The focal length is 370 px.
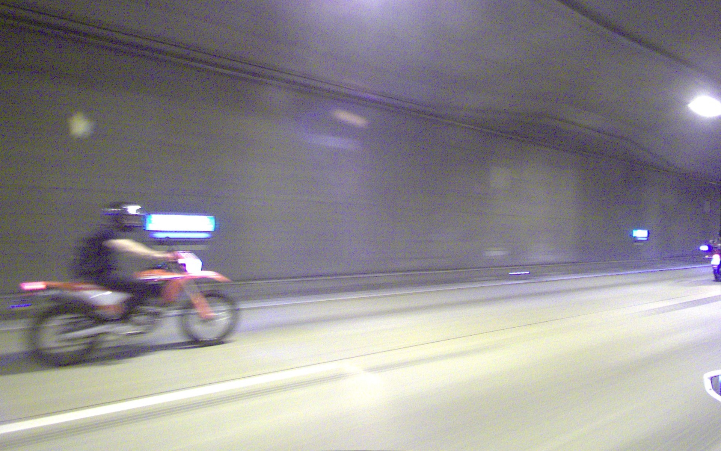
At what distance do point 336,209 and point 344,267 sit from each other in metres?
1.55

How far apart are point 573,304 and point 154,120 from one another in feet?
30.7

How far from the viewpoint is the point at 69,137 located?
6919mm

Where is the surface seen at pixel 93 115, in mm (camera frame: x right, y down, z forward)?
(-5172, -2073, 7087)

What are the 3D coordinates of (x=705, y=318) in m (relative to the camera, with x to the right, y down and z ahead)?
(6.10, 1.55, 6.60)

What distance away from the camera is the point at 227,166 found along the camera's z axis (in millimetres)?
8418

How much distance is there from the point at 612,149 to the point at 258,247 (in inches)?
666

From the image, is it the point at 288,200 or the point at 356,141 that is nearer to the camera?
the point at 288,200

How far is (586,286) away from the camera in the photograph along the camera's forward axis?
399 inches

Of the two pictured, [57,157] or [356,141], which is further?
[356,141]

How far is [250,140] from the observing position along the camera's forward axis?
8631mm

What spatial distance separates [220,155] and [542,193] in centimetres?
1203

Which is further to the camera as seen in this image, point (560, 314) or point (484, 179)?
point (484, 179)

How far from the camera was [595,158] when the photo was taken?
16503 millimetres

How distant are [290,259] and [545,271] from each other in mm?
9171

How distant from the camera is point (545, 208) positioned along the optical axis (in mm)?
14778

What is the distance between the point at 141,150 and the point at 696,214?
3009 centimetres

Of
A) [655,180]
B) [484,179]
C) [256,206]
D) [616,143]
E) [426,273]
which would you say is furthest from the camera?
[655,180]

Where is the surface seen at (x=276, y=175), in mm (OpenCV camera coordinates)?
(-2112, -1229, 8996)

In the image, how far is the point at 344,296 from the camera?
792 cm

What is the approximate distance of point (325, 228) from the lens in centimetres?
971

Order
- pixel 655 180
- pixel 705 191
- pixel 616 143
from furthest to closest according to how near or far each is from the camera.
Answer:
pixel 705 191 → pixel 655 180 → pixel 616 143

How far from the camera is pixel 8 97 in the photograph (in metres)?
6.45
